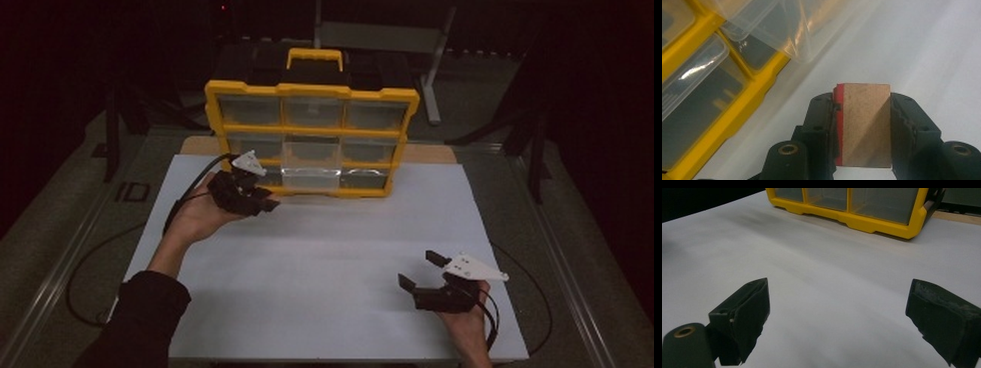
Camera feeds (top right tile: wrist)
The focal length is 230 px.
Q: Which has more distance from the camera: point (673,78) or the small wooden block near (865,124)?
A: point (673,78)
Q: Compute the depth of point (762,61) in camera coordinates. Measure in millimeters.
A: 253 millimeters
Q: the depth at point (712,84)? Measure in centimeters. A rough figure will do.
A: 21 centimeters
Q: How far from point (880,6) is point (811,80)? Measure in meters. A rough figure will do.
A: 0.14 meters
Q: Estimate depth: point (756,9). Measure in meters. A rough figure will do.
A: 0.19 meters
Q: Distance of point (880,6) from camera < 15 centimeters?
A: no
